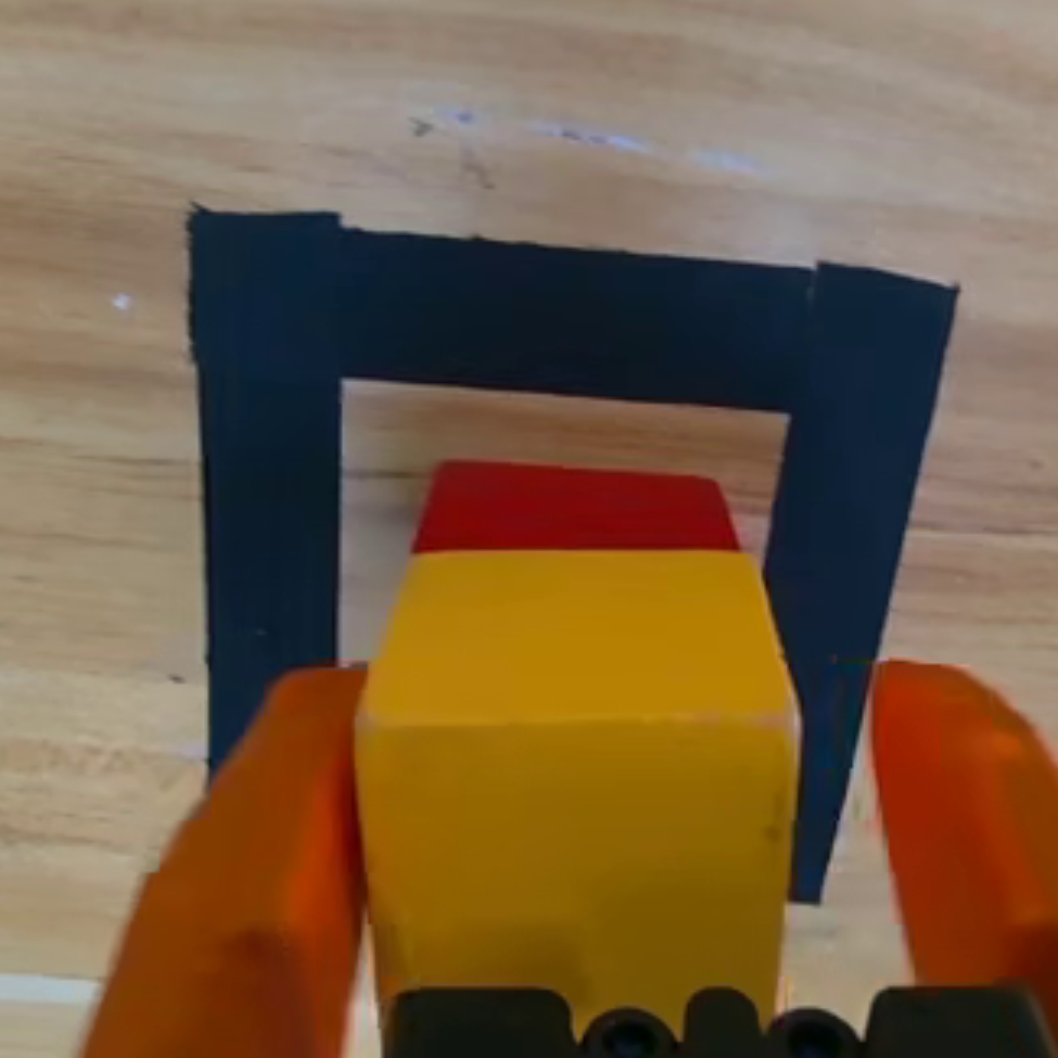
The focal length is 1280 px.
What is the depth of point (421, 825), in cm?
11.2
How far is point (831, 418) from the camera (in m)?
0.179
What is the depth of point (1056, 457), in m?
0.181
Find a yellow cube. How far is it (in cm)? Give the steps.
Pixel: (581, 727)
Opposite edges: (359, 789), (795, 789)
Span in pixels = 795 - 359 = 436 px
Physical span ≈ 3.8 cm
Distance = focal length · physical span / span in pixels = 1280 · 3.8 / 436 = 11.2 cm
